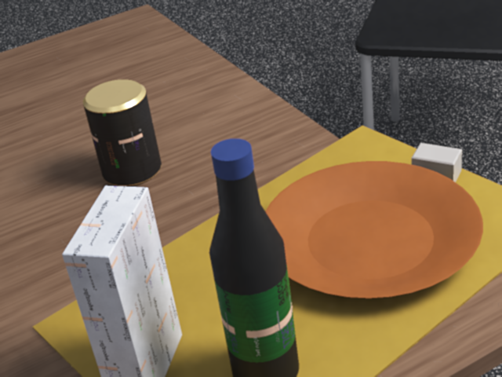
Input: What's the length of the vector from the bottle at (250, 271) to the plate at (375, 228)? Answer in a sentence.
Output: The distance separating the bottle at (250, 271) and the plate at (375, 228) is roughly 27 cm.
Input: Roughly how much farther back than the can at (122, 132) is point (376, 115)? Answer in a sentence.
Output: Point (376, 115) is farther from the camera than the can at (122, 132) by 181 cm.
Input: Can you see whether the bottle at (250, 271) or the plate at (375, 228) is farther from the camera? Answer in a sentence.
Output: Of the two, the bottle at (250, 271) and the plate at (375, 228), the farther is the plate.
